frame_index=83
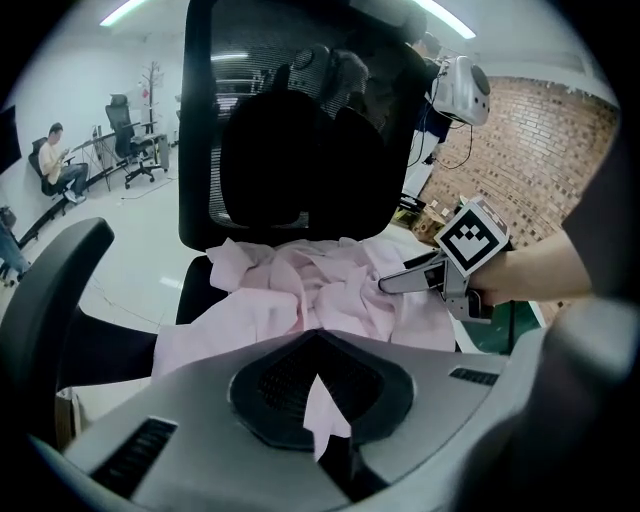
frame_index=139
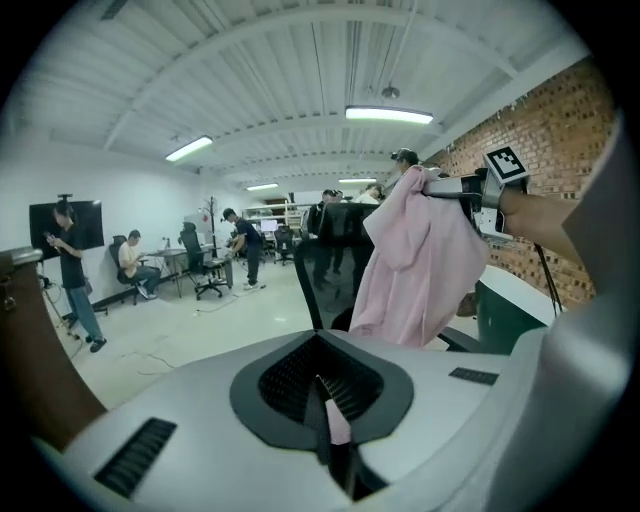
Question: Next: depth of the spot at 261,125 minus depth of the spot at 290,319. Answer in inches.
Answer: 18.3 inches

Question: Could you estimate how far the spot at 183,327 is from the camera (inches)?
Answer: 50.9 inches

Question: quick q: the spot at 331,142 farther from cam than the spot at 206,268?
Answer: yes

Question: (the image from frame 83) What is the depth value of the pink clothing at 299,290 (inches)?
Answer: 7.7 inches

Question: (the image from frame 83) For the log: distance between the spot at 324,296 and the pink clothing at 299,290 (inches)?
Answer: 1.7 inches

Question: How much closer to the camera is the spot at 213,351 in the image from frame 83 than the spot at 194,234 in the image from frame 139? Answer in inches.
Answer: 79.3 inches

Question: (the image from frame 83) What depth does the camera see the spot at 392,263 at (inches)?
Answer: 10.3 inches

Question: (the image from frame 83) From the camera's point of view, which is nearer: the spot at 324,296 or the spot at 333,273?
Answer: the spot at 324,296

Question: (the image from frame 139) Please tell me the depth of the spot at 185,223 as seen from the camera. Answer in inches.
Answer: 77.6 inches

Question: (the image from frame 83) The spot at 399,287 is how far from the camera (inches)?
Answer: 8.5 inches

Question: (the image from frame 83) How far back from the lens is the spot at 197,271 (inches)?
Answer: 9.0 inches

